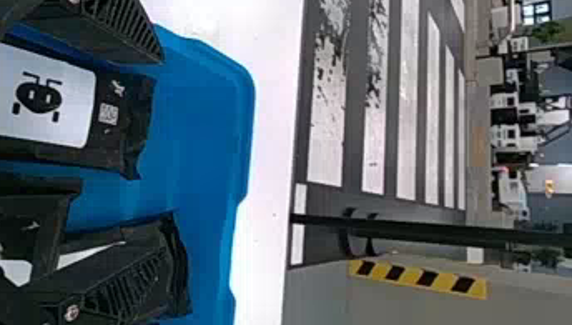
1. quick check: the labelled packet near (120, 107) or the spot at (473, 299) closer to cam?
The labelled packet near (120, 107)
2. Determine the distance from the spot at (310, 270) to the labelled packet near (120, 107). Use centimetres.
183.2 cm
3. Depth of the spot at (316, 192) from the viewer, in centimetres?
208.5 cm
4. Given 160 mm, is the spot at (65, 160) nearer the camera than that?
Nope
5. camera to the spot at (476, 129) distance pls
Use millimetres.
6100 mm
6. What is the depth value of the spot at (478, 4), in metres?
6.055 m
